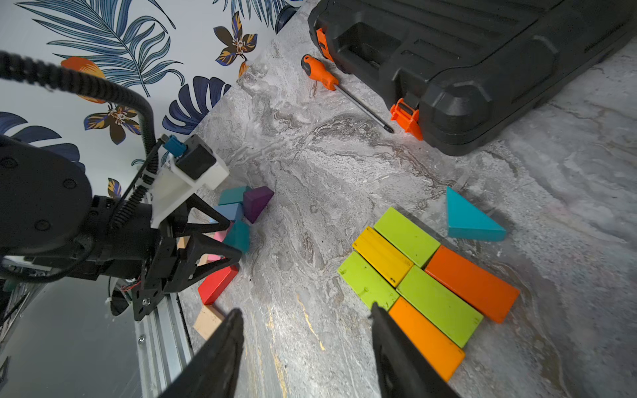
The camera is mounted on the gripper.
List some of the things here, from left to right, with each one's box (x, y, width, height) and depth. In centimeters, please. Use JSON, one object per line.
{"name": "beige wooden block", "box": [194, 305, 30, 35], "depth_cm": 29.9}
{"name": "red block", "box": [198, 265, 40, 40], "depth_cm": 31.5}
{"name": "purple block", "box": [243, 186, 31, 38], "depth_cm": 34.4}
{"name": "orange screwdriver", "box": [301, 54, 93, 80], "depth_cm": 41.2}
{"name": "black tool case", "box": [308, 0, 329, 156], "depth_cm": 20.7}
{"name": "green block", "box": [338, 251, 61, 60], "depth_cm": 22.9}
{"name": "yellow block", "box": [352, 227, 62, 61], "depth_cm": 22.9}
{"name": "green block", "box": [374, 207, 66, 61], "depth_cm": 22.2}
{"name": "orange block", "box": [389, 297, 76, 85], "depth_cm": 17.9}
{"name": "green block", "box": [397, 267, 86, 81], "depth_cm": 18.6}
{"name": "orange block", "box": [425, 246, 95, 77], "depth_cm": 18.1}
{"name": "blue block", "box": [447, 187, 59, 54], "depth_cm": 19.8}

